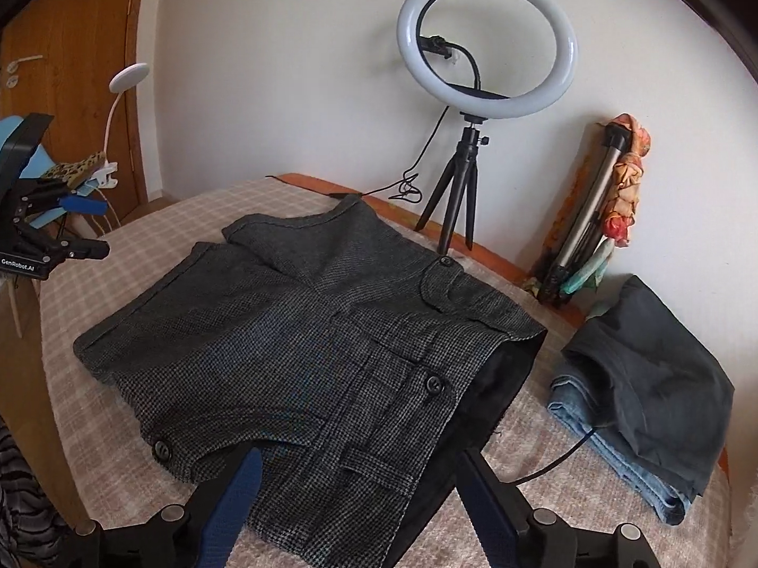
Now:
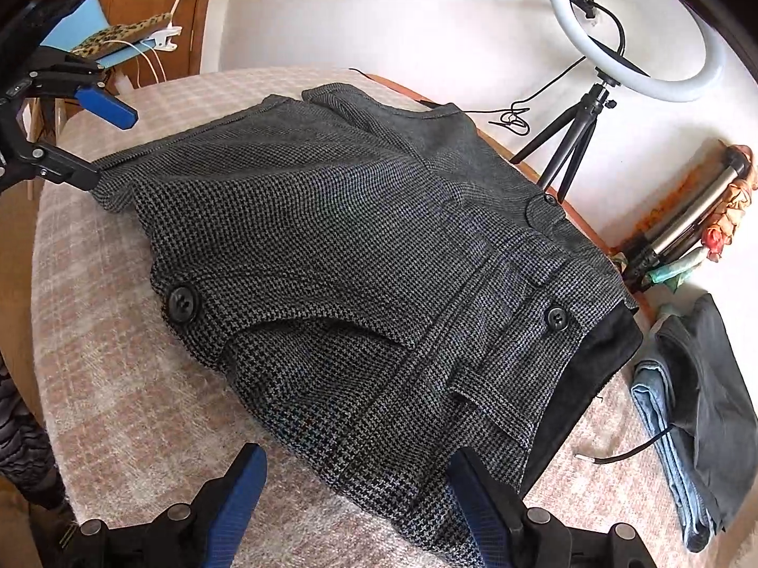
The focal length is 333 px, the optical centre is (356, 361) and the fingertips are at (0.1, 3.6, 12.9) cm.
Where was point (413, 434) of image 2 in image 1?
[311, 501]
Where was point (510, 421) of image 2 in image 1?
[390, 478]
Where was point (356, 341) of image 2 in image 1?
[271, 449]
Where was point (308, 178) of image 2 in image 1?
[221, 343]
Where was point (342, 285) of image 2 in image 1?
[258, 413]
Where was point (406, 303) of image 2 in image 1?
[304, 414]
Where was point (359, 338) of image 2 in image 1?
[273, 447]
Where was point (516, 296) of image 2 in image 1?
[398, 378]
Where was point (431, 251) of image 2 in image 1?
[323, 365]
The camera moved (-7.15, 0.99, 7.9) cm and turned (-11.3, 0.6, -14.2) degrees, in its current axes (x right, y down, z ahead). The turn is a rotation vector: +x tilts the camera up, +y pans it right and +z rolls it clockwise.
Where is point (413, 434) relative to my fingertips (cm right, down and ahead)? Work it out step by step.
In image 1: (311, 501)
Lens distortion: too large to triangulate
Estimated depth ~ 13.0 cm
Right of the camera = (x - centre x) * depth / focal length = (413 - 356) * 13.0 / 333 = 2.2 cm
Down from the camera = (y - centre y) * depth / focal length = (434 - 361) * 13.0 / 333 = 2.8 cm
Offset = (right, down, depth) - fingertips = (2.2, 2.8, 13.0) - (0.1, 3.6, 12.9) = (2.1, -0.8, 0.1) cm
Would the fingertips close on that exact spot? maybe
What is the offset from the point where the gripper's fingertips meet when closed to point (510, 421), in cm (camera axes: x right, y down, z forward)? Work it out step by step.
In image 1: (390, 478)
Lens distortion: too large to triangulate
Estimated depth ~ 15.3 cm
Right of the camera ~ 7.7 cm
Down from the camera ~ 3.0 cm
Offset = (right, down, depth) - fingertips = (7.7, 3.0, 15.3) - (0.1, 3.6, 12.9) = (7.6, -0.6, 2.4) cm
Would the fingertips close on that exact spot? no
